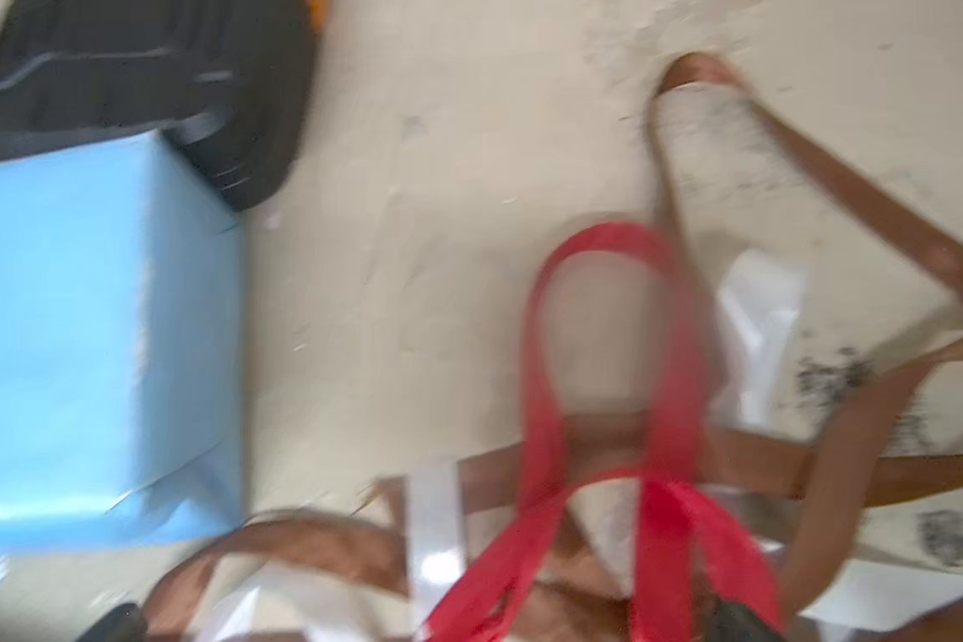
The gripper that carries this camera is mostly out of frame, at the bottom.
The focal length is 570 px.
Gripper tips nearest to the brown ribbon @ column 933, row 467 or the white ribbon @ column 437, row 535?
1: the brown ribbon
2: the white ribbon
2: the white ribbon
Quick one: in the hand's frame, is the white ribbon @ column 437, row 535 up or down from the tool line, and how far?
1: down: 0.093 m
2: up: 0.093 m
1: down: 0.093 m
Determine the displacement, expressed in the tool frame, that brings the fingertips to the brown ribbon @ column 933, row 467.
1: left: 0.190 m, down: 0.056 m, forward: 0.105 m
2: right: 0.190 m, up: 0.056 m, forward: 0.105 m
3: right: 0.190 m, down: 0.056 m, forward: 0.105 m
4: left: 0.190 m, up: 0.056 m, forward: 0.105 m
3: right: 0.190 m, down: 0.056 m, forward: 0.105 m
